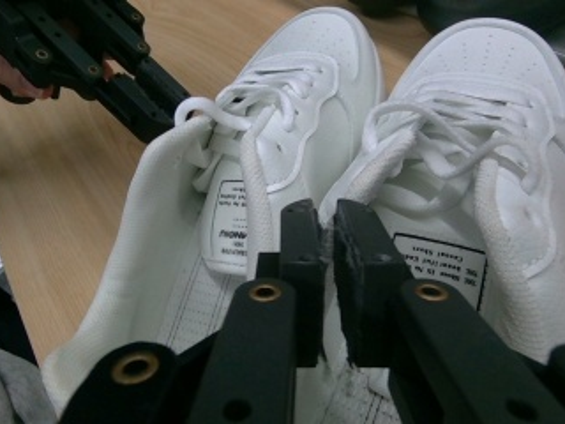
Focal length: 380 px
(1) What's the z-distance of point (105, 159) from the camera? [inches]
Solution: ~12.4 in.
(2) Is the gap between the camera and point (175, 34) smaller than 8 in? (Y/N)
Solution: N.
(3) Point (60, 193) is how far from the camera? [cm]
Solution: ~30.8 cm.
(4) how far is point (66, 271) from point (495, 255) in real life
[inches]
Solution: ~10.4 in.
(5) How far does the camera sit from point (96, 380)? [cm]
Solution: ~5.5 cm.
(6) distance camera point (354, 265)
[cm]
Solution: ~8.3 cm.
